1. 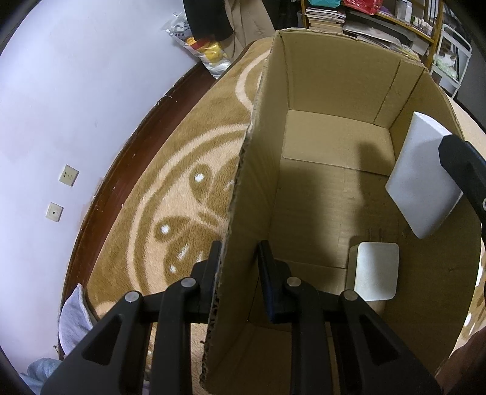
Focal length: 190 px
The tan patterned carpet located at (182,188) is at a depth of 229 mm.
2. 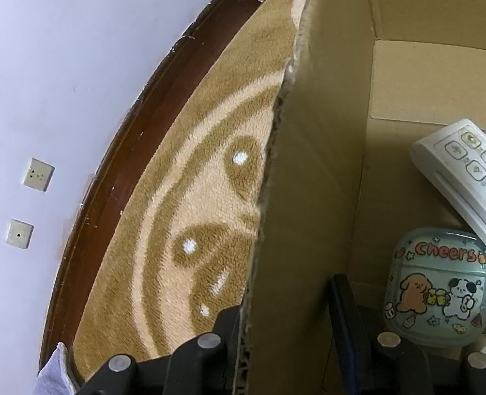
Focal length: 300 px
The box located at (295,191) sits 80 mm from the camera.
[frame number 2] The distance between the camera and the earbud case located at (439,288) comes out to 104 mm.
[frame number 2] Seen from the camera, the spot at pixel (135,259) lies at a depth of 254 mm.
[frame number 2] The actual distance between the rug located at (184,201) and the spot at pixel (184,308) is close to 85 mm.
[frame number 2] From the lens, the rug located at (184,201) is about 244 mm away.
